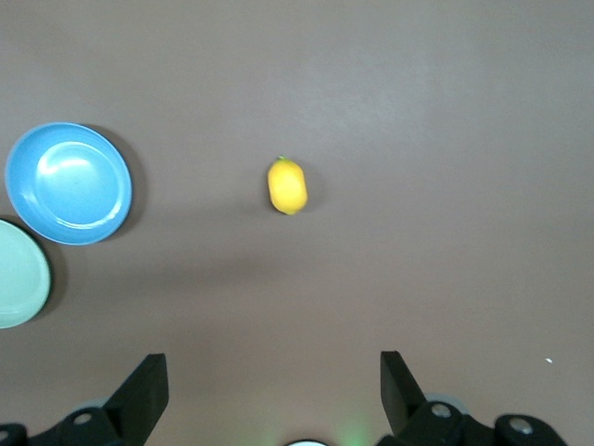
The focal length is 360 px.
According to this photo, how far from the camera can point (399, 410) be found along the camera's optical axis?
12.3 centimetres

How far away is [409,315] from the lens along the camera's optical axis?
656mm

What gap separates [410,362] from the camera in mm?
676

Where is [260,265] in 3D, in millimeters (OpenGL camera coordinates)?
(-64, -74, -637)

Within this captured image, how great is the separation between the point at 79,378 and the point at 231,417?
0.297 m

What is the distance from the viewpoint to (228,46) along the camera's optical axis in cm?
56.6

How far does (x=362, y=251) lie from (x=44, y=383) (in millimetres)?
648

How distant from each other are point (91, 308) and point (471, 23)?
79.9 centimetres

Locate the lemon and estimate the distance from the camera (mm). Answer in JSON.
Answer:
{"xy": [288, 186], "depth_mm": 548}

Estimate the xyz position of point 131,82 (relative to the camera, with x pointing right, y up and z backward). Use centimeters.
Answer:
(-26.3, 22.4, -57.6)

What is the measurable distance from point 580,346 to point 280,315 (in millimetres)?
566

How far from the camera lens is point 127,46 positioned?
0.565 m

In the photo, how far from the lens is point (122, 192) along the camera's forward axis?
597 mm

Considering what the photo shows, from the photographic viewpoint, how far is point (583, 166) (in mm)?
603

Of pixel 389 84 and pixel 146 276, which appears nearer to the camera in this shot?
pixel 389 84

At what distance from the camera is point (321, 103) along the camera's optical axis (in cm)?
58.3

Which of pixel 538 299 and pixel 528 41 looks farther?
pixel 538 299

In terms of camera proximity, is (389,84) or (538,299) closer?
(389,84)
